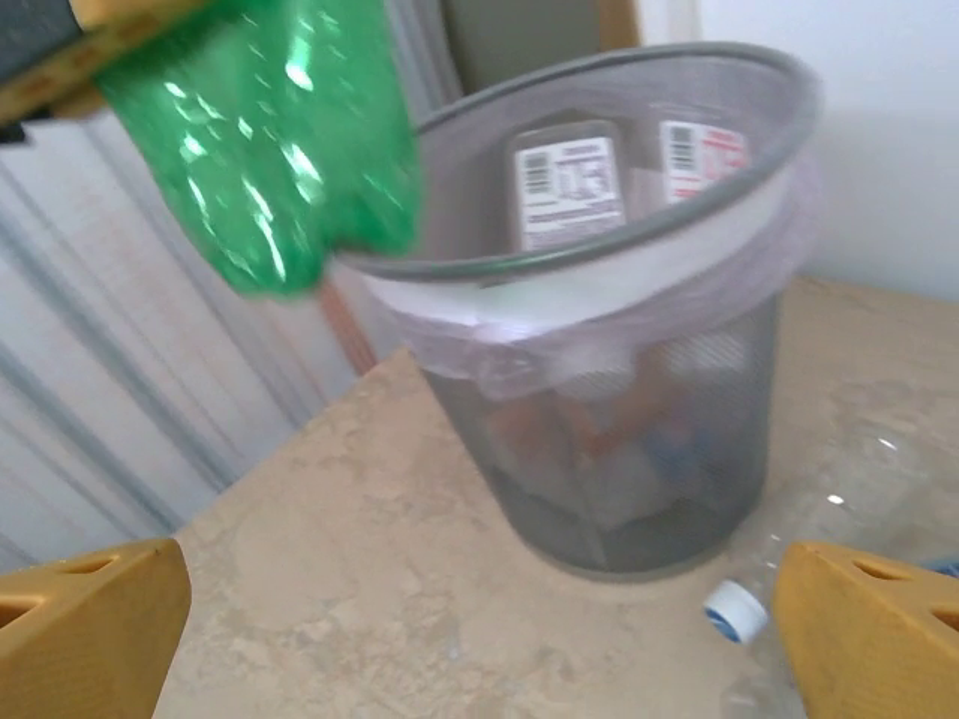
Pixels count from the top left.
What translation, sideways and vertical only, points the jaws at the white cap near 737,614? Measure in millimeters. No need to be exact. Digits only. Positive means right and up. (146, -208)
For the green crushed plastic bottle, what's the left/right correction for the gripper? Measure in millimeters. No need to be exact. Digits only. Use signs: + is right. -47
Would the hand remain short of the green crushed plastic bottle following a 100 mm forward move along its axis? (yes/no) no
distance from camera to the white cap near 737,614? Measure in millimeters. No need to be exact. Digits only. 332
